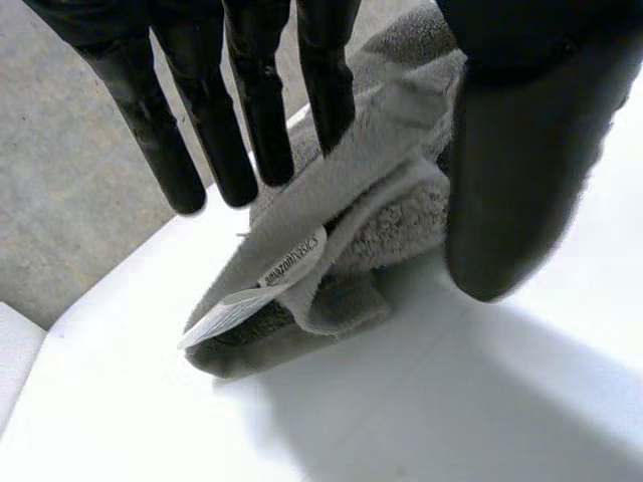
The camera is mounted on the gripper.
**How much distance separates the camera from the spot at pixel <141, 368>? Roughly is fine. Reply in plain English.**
292mm.

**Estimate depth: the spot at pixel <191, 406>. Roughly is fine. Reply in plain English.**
219mm or so.

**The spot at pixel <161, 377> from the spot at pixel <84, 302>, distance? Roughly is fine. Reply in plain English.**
About 363mm, straight-line.

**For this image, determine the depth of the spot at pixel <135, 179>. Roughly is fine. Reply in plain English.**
Approximately 581mm.

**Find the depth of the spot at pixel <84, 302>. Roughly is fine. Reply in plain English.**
About 548mm.

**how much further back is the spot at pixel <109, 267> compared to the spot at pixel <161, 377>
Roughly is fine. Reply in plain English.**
That's about 331mm.

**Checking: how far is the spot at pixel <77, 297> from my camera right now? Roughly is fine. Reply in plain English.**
585mm.

